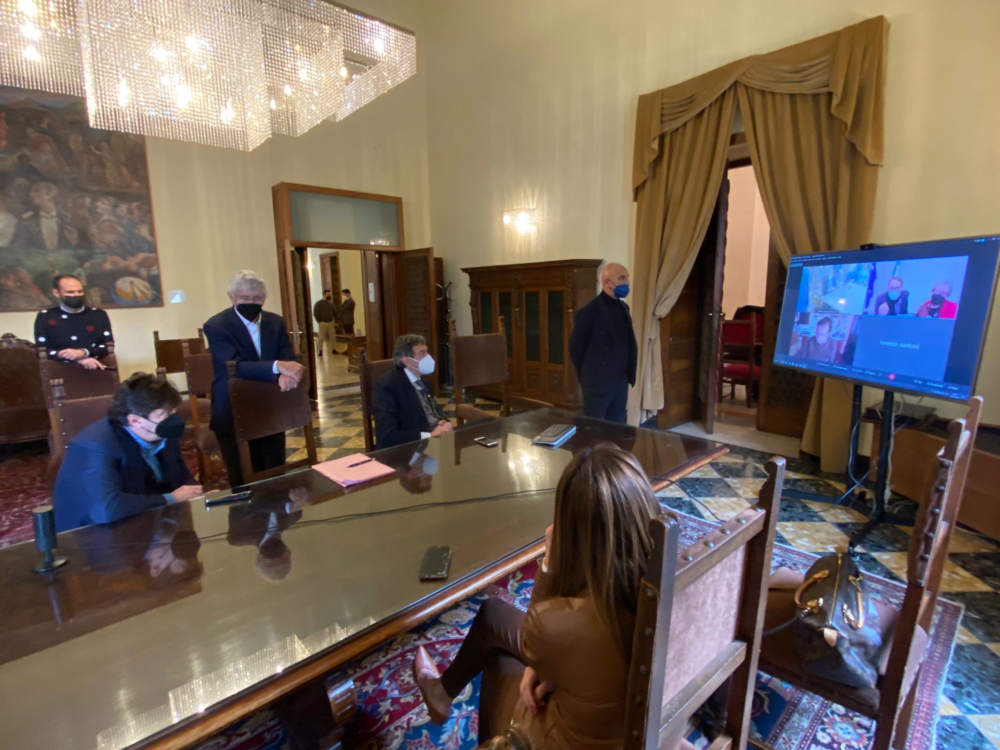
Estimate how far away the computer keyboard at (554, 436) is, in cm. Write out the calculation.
Opposite edges: (531, 441), (576, 426)
Physical span across the view ≈ 19.4 cm
Span in pixels = √((576 − 531)² + (441 − 426)²) = 47 px
Focal length ≈ 500 px
Depth = focal length × physical span / span in pixels = 500 × 19.4 / 47 = 206.4 cm
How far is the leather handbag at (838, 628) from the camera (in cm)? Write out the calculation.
Opposite edges: (845, 552), (849, 686)
Physical span across the view ≈ 30.3 cm
Span in pixels = √((849 − 845)² + (686 − 552)²) = 134 px
Depth = focal length × physical span / span in pixels = 500 × 30.3 / 134 = 113.1 cm
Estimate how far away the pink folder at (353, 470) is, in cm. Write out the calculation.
Opposite edges: (312, 467), (395, 470)
Physical span across the view ≈ 29.2 cm
Span in pixels = √((395 − 312)² + (470 − 467)²) = 83 px
Depth = focal length × physical span / span in pixels = 500 × 29.2 / 83 = 175.9 cm
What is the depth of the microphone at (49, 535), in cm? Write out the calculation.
Opposite edges: (49, 505), (51, 572)
Physical span across the view ≈ 15.4 cm
Span in pixels = √((51 − 49)² + (572 − 505)²) = 67 px
Depth = focal length × physical span / span in pixels = 500 × 15.4 / 67 = 114.9 cm
